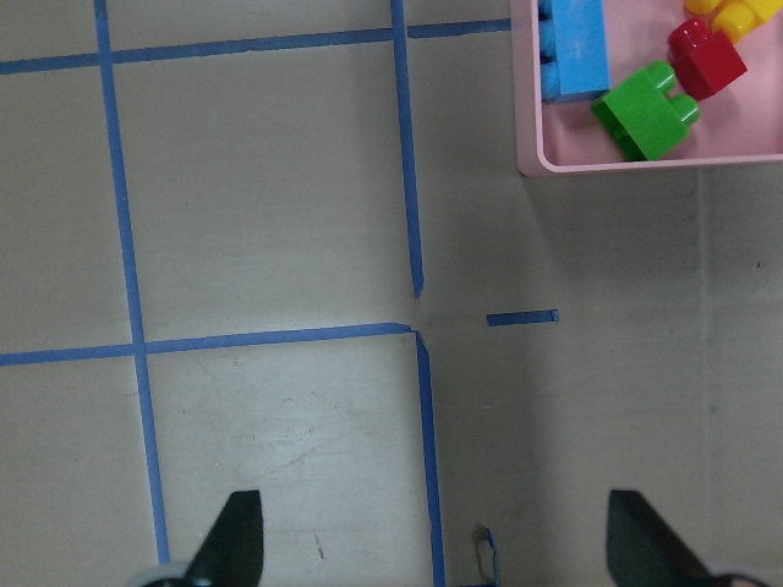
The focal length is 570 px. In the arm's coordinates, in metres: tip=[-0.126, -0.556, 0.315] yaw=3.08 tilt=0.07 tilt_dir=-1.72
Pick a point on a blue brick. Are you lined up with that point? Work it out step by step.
Blue brick: at (571, 31)
Spot straight below the gripper: (410, 347)
Offset right in the picture ≈ 0.123 m
Offset up in the picture ≈ 0.242 m
Picture right, in the arm's axes = (cos(yaw), sin(yaw)) = (cos(3.08), sin(3.08)) = (-0.998, 0.062)
Picture up, in the arm's axes = (-sin(yaw), cos(yaw)) = (-0.062, -0.998)
Move = offset right × picture right + offset up × picture up = 0.123 × (-0.998, 0.062) + 0.242 × (-0.062, -0.998) = (-0.138, -0.234) m
Target = tip + move = (-0.126, -0.556) + (-0.138, -0.234) = (-0.264, -0.790) m
Length of the move = √((-0.138)² + (-0.234)²) = 0.272 m
Lined up (within 0.02 m)? 0.272 ≥ 0.02, so no
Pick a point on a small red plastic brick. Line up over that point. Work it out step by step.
Small red plastic brick: at (705, 60)
Spot straight below the gripper: (410, 347)
Offset right in the picture ≈ 0.225 m
Offset up in the picture ≈ 0.219 m
Picture right, in the arm's axes = (cos(yaw), sin(yaw)) = (cos(3.08), sin(3.08)) = (-0.998, 0.062)
Picture up, in the arm's axes = (-sin(yaw), cos(yaw)) = (-0.062, -0.998)
Move = offset right × picture right + offset up × picture up = 0.225 × (-0.998, 0.062) + 0.219 × (-0.062, -0.998) = (-0.238, -0.205) m
Target = tip + move = (-0.126, -0.556) + (-0.238, -0.205) = (-0.364, -0.761) m
Length of the move = √((-0.238)² + (-0.205)²) = 0.314 m
Lined up to begin with (within 0.02 m)? 0.314 ≥ 0.02, so no
